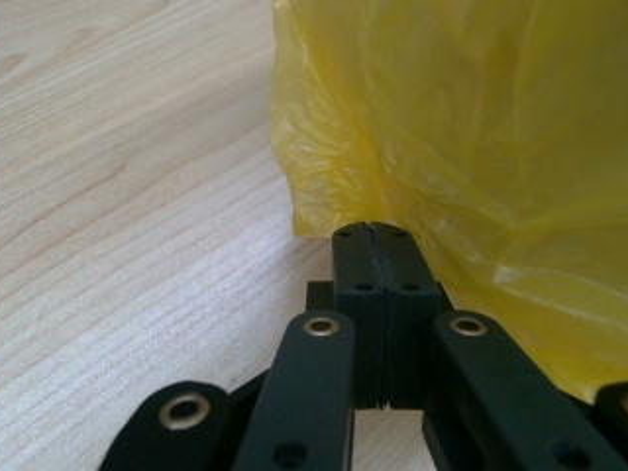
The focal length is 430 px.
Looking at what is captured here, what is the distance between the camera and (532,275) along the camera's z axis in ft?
0.46

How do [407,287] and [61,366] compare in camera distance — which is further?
[61,366]

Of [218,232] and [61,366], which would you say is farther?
[218,232]

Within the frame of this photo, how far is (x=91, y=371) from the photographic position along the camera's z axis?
13.7cm

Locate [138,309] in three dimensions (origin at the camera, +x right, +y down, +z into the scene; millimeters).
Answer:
(-61, 25, 148)

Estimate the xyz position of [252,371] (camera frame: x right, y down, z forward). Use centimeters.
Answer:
(-2.0, 4.4, 13.9)

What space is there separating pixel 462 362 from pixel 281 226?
0.372ft

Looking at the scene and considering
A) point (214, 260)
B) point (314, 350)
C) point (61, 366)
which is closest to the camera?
point (314, 350)

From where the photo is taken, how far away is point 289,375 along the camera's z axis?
2.44 inches

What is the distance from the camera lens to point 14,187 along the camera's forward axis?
0.564ft

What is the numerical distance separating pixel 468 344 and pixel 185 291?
0.361 feet

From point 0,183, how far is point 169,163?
0.07m

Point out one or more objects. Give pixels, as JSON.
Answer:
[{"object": "thin yellow film", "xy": [519, 148]}]

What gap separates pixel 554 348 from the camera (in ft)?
0.43

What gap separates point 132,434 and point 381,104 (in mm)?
124

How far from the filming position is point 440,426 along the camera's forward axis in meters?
0.07

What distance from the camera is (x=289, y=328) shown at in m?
0.07

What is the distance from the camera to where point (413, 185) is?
0.495 ft
